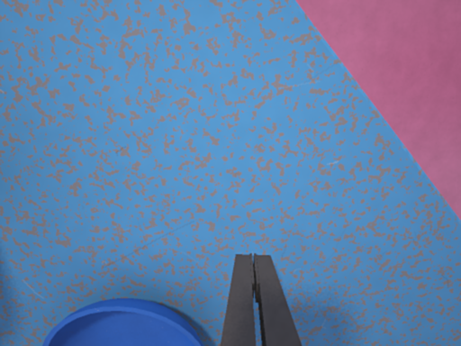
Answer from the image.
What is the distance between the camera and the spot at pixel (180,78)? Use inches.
Roughly 5.1 inches from the viewpoint.

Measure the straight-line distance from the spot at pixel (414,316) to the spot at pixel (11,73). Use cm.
About 27.2 centimeters apart.

